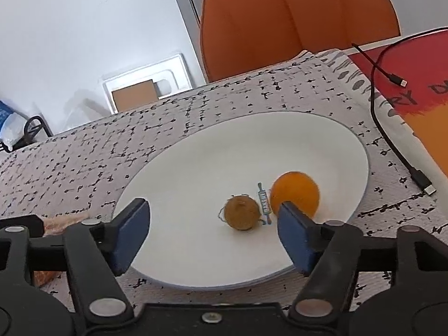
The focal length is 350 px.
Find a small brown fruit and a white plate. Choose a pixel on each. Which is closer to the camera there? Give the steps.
Small brown fruit: pixel (242, 211), depth ≈ 24.9 cm
White plate: pixel (224, 151), depth ≈ 33.9 cm
Depths: 24.9 < 33.9
Answer: small brown fruit
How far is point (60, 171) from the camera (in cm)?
47.6
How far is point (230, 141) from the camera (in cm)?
34.2
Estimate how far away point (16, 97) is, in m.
1.895
